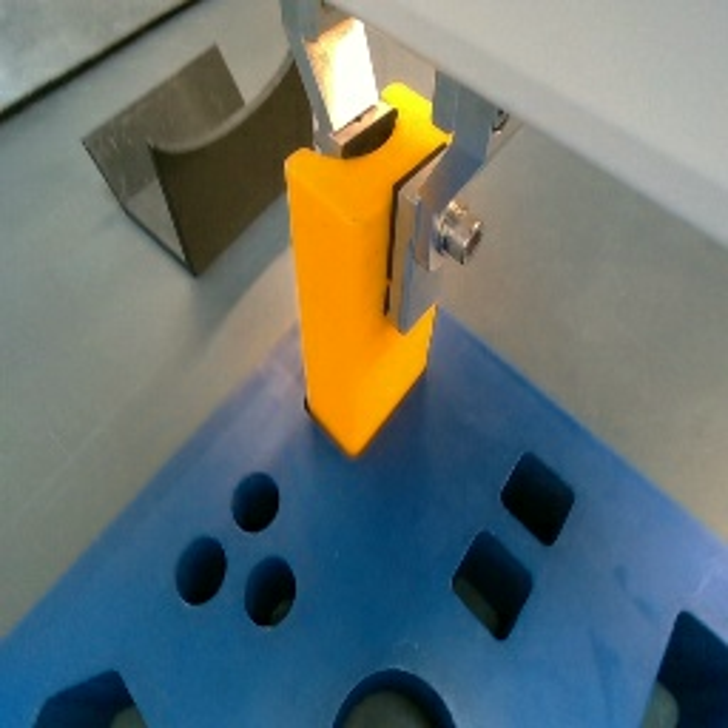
[request] How far off is pixel (226, 226) from whoever took this picture? I need it in inches.
[reply] 11.6 inches
[request] How far off is pixel (331, 172) from whoever took this picture? I need it in inches.
[reply] 4.8 inches
[request] How far off is pixel (325, 251) from whoever took this picture? I need it in inches.
[reply] 5.0 inches
[request] How far off is pixel (669, 689) from whoever took this picture? I need it in inches.
[reply] 7.3 inches
[request] How far off is pixel (35, 487) from whoever took this picture? I need it in inches.
[reply] 8.9 inches
[request] How far off is pixel (533, 632) from whoever took this picture? I need it in inches.
[reply] 5.9 inches
[request] Where along the depth axis is pixel (447, 371), counting from the camera? I need it in inches.
[reply] 7.8 inches
[request] Quick check: how far is pixel (325, 251) from pixel (331, 172)? I need it in inches.
[reply] 0.6 inches
